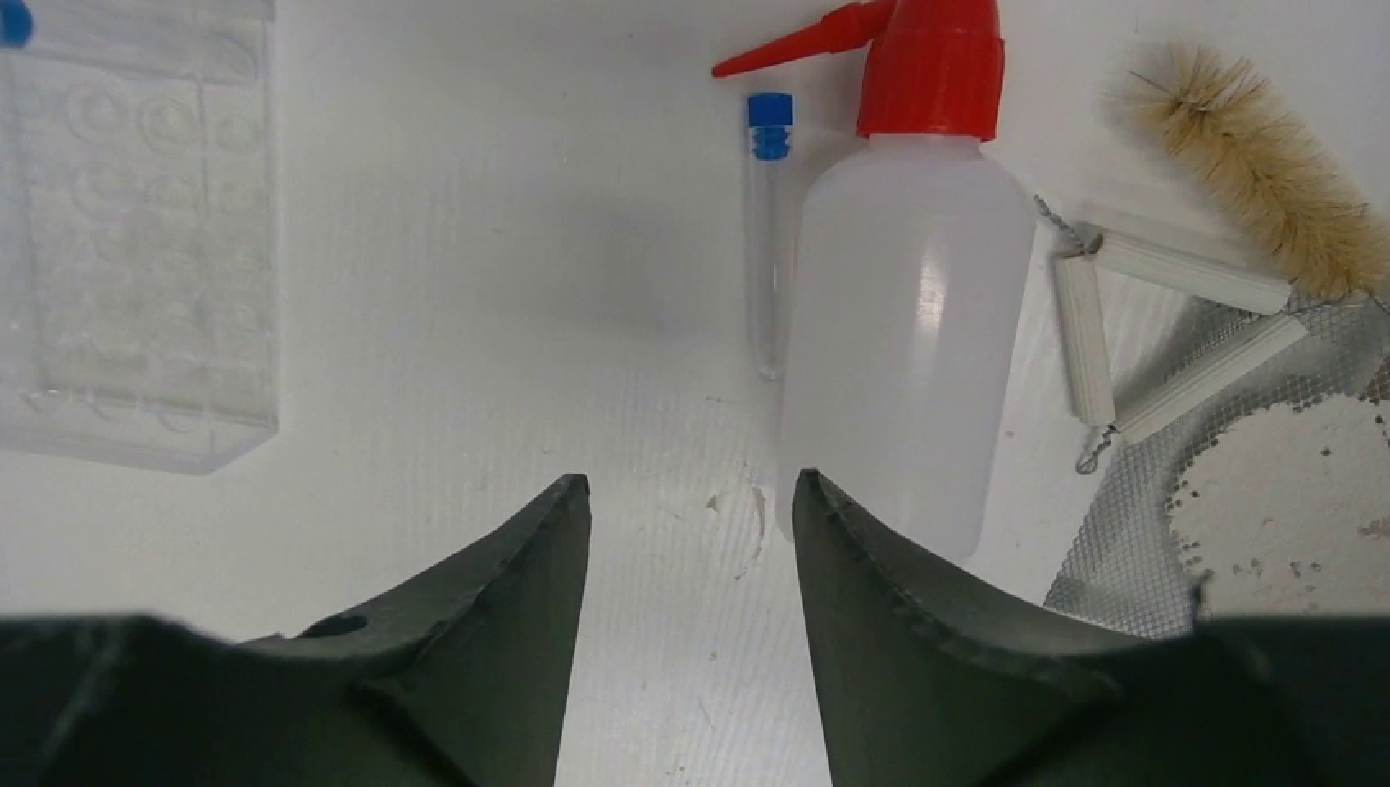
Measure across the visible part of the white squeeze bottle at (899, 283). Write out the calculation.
Actual span ≈ 6.0 cm
Opposite edges: (791, 299), (1028, 265)
Span in the image = √((1028 - 791)² + (299 - 265)²) = 239 px
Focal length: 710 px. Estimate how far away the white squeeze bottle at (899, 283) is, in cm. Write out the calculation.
Depth = focal length × actual span / span in the image = 710 × 6.0 / 239 = 17.8 cm
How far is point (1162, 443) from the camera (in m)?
0.23
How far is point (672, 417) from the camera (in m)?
0.23
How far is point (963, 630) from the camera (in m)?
0.07
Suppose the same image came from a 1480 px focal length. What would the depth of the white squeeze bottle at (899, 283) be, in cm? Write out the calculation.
Depth = focal length × actual span / span in the image = 1480 × 6.0 / 239 = 37.2 cm
